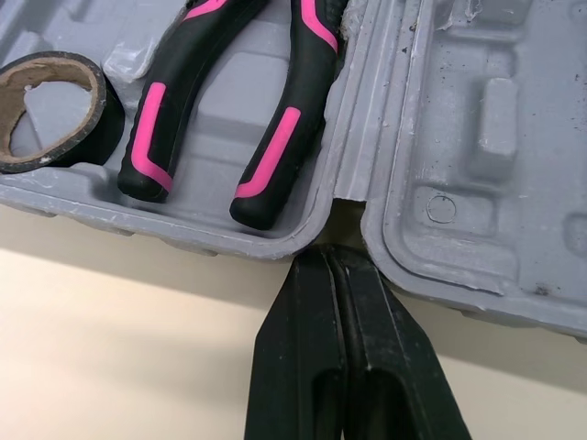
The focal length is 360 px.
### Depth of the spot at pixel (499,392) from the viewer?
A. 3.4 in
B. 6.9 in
A. 3.4 in

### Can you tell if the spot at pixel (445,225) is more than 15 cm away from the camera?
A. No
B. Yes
A. No

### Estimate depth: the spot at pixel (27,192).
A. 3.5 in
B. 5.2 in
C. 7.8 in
A. 3.5 in

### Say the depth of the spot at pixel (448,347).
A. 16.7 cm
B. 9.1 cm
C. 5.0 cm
B. 9.1 cm

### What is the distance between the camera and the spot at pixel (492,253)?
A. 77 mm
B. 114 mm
A. 77 mm

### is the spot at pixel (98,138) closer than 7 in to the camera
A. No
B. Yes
B. Yes

